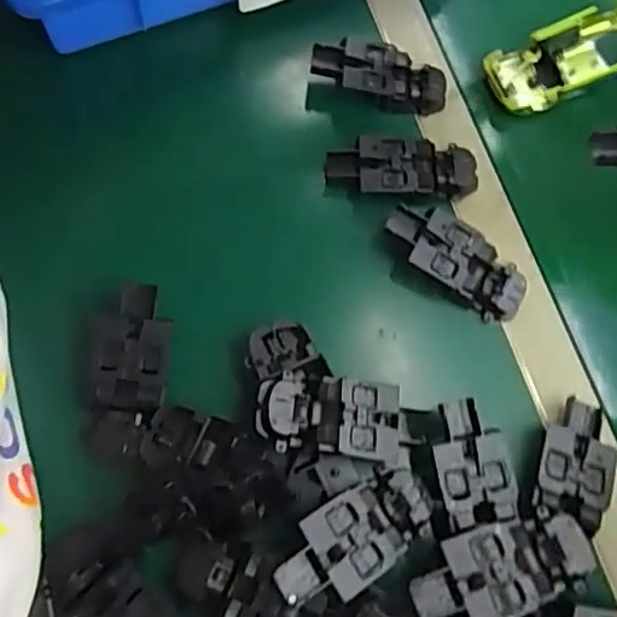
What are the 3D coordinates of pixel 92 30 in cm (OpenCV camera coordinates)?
(-14.8, -19.1, 45.0)

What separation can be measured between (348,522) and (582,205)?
0.295 metres

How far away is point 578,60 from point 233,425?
0.378 meters

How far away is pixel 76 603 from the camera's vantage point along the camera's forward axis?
14.55 inches

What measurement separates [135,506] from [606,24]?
474 millimetres

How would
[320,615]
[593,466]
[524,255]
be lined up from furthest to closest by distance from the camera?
[524,255], [593,466], [320,615]

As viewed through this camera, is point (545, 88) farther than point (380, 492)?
Yes

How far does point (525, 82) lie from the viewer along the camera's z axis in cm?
50.5

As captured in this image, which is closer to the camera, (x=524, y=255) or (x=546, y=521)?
(x=546, y=521)

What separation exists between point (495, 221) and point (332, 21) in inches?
7.92

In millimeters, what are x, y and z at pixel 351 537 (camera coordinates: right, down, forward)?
(23, 120, 374)

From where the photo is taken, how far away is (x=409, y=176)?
0.446 meters

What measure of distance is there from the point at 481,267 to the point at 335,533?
0.614ft

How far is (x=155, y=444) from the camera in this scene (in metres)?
0.399

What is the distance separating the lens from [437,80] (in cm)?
48.1

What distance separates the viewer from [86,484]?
40.0cm

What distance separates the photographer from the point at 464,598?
36.3 centimetres

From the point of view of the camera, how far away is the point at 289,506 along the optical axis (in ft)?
1.285

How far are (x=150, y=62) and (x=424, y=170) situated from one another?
216 mm

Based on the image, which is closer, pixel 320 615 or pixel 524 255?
pixel 320 615

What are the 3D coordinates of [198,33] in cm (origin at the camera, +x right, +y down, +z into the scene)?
(-8.2, -20.5, 48.8)

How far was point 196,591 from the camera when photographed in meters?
0.381

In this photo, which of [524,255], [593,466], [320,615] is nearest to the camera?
[320,615]
